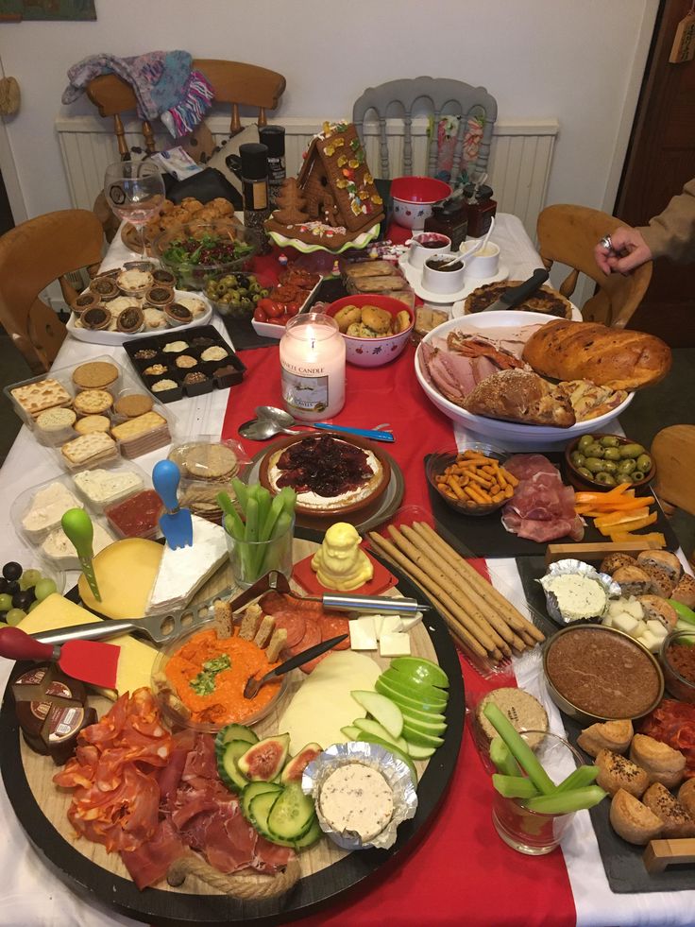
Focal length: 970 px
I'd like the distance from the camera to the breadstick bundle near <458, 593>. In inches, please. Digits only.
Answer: 45.4
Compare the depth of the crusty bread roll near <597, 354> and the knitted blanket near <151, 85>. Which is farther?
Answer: knitted blanket
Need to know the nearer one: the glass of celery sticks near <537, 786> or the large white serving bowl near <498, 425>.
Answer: glass of celery sticks
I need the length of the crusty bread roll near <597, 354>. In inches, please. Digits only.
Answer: 8.6
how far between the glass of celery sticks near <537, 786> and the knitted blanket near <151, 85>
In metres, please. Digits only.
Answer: 2.052
